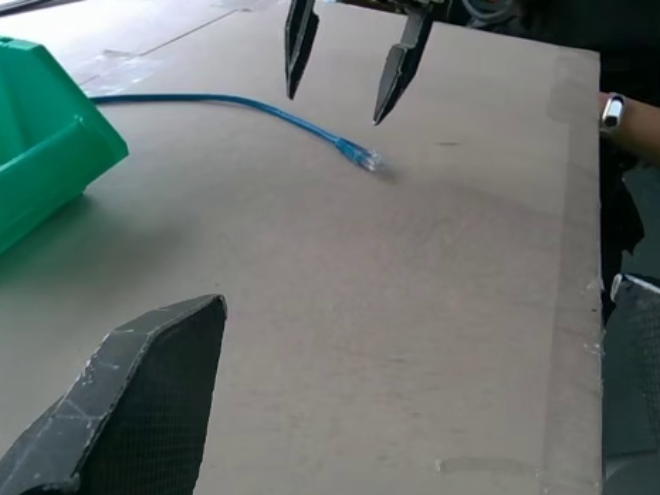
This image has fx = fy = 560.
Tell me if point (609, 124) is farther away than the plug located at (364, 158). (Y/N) Y
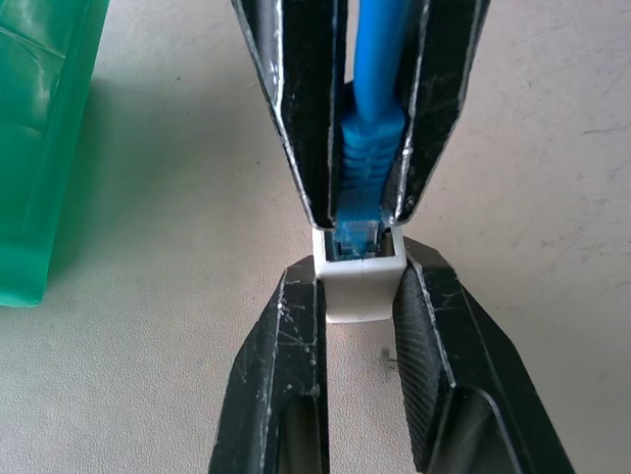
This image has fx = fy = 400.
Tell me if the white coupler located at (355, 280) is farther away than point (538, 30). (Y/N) N
